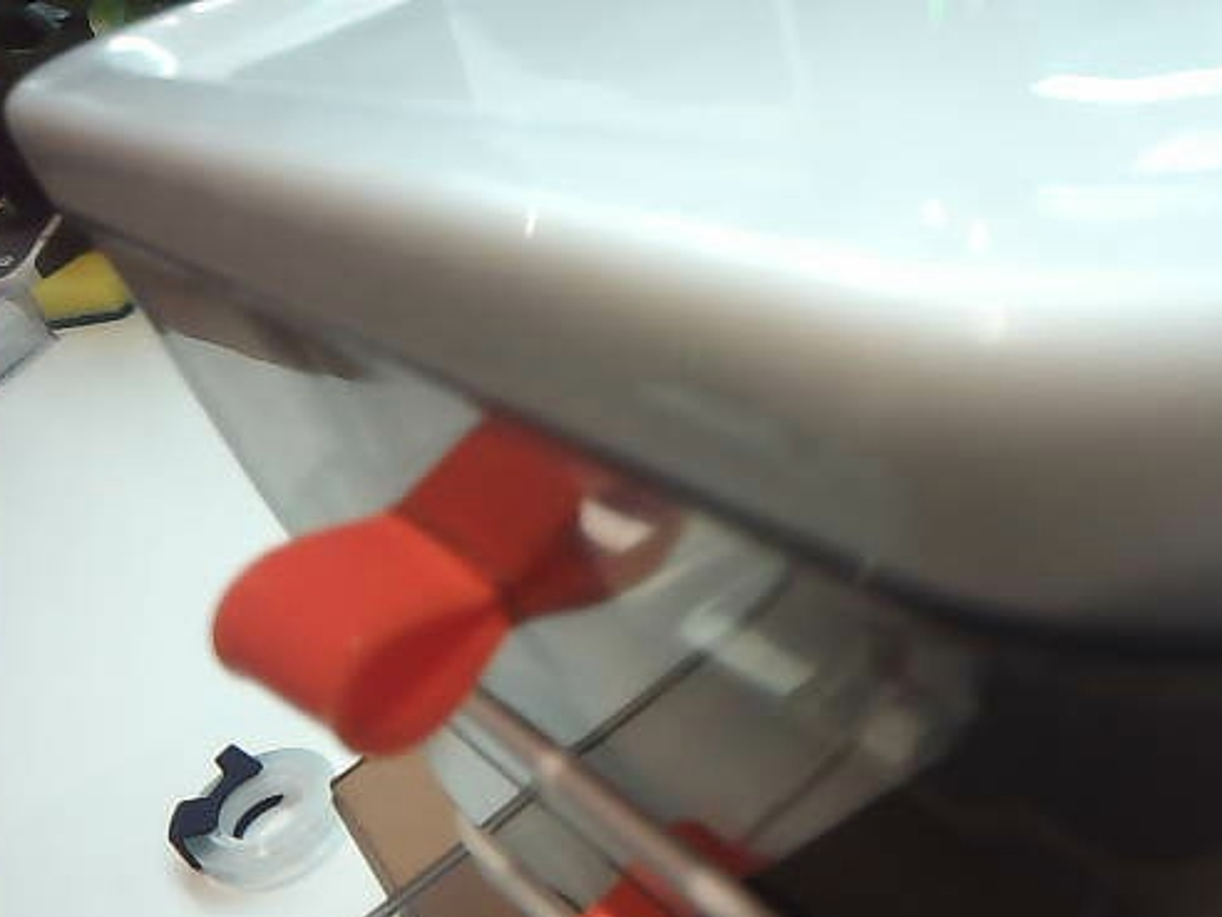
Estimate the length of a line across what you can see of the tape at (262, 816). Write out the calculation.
Actual span ≈ 4.6 cm
Opposite edges: (250, 888), (260, 754)
Apparent span = √((260 - 250)² + (888 - 754)²) = 134 px
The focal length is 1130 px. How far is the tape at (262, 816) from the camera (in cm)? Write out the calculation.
Distance = focal length · actual span / apparent span = 1130 · 4.6 / 134 = 38.8 cm
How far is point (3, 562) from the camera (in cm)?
57.0
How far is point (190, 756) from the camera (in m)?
0.419
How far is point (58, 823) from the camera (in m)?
0.407
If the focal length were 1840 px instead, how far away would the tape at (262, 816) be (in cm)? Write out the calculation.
Distance = focal length · actual span / apparent span = 1840 · 4.6 / 134 = 63.2 cm
